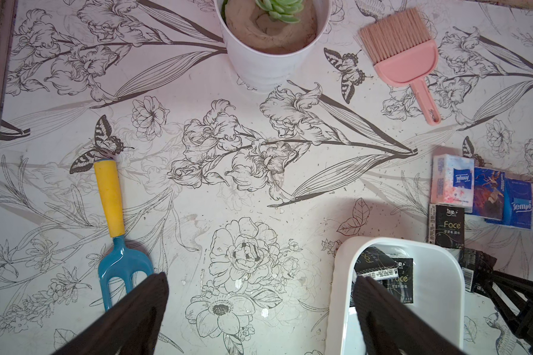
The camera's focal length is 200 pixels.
<question>how far sideways is the yellow handle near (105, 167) from the tool tip
Answer in a sentence.</question>
<answer>The lateral offset of the yellow handle from the gripper fingertips is 21.9 centimetres to the left.</answer>
<question>To get the tool pointing straight at the pink brush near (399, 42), which way do I go and by how much? Answer in a sentence.</question>
<answer>Getting the TCP in line with the pink brush takes 23.9 centimetres to the right and 12.3 centimetres up.</answer>
<question>The yellow handle — how far ahead of the fingertips along the approach axis? Answer in a sentence.</question>
<answer>Projected onto the approach axis, the distance from the fingertips to the yellow handle comes to 18.9 centimetres.</answer>
